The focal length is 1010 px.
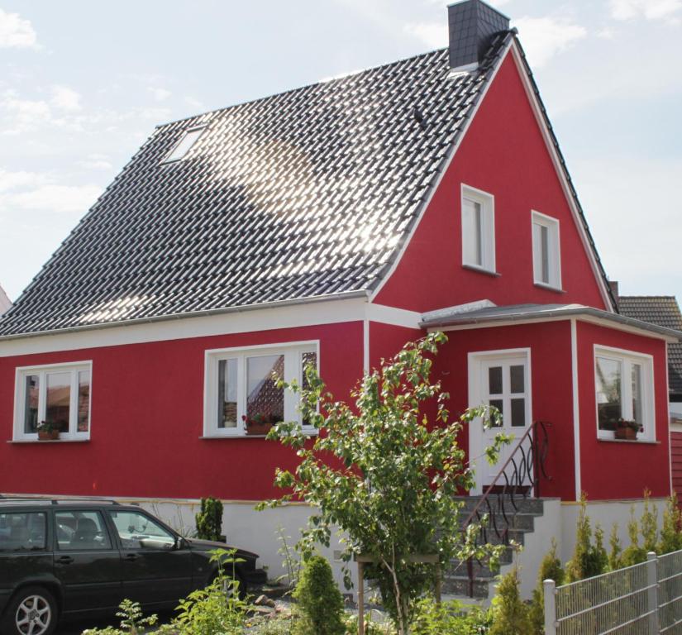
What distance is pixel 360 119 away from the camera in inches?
730

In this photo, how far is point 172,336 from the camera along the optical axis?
54.1 ft

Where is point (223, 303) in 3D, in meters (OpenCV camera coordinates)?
(-1.82, -0.21, 15.64)

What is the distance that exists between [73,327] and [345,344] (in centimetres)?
595

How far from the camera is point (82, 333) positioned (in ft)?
59.0

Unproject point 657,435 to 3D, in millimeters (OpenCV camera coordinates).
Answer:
(5206, 1937, 16562)

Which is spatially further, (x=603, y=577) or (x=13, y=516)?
(x=13, y=516)

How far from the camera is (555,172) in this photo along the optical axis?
20031mm

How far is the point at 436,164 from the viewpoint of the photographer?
1574cm

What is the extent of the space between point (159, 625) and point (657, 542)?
577cm

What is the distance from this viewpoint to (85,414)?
18.1m

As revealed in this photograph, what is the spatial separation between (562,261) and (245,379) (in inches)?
295

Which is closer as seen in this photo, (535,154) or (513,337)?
(513,337)

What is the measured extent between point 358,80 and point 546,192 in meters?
4.33

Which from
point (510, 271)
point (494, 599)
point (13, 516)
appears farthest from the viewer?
point (510, 271)

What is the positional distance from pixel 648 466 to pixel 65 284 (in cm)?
1147

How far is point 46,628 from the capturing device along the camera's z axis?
1023 centimetres

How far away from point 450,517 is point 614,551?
94.6 inches

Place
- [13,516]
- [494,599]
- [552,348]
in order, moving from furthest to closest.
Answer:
1. [552,348]
2. [13,516]
3. [494,599]

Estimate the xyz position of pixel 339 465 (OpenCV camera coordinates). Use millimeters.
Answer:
(-23, 2015, 13758)

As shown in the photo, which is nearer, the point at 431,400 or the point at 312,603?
the point at 312,603

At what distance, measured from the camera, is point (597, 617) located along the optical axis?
7785mm

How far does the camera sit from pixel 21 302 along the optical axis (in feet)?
66.9
